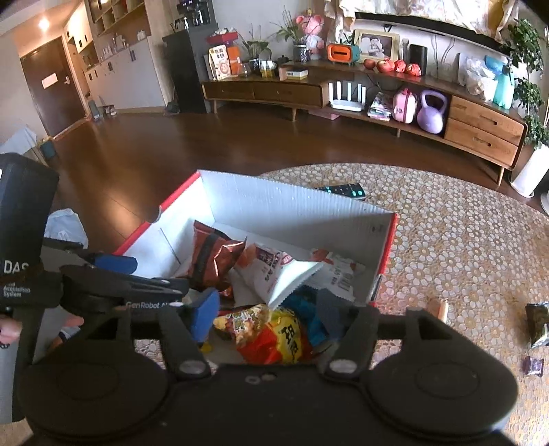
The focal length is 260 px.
Query: camera to pixel (382,228) distance pls
Result: 0.27 m
Query: what's the real distance pixel (295,147) to pixel (138,239)
Result: 1.43 m
Query: camera to pixel (220,81) distance pls
Result: 1.85 m
Query: What's the z-distance of pixel (295,147) from the camera?
Result: 1.57 m
Query: what is distance of pixel (138,239) to the camera
Result: 0.29 m
Query: How far is pixel (231,140) from me, looking through this camera?
Result: 1.75 m
Query: What's the camera depth reading for pixel (422,100)?
Result: 1.17 m
